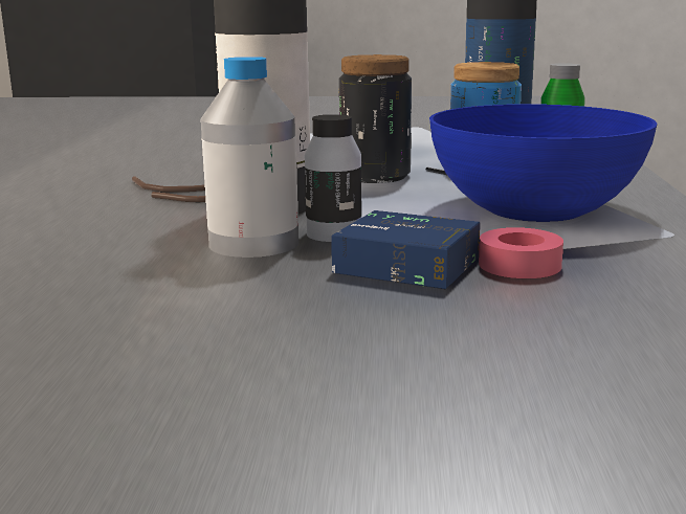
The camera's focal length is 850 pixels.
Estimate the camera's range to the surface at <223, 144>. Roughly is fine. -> 591 millimetres.
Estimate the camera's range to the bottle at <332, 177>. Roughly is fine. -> 632 millimetres.
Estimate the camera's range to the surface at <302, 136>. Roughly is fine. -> 712 millimetres.
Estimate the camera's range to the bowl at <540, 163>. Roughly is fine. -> 629 millimetres.
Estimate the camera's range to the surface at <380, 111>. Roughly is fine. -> 805 millimetres.
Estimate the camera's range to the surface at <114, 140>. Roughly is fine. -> 1082 millimetres.
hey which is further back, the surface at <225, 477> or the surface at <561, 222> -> The surface at <561, 222>.
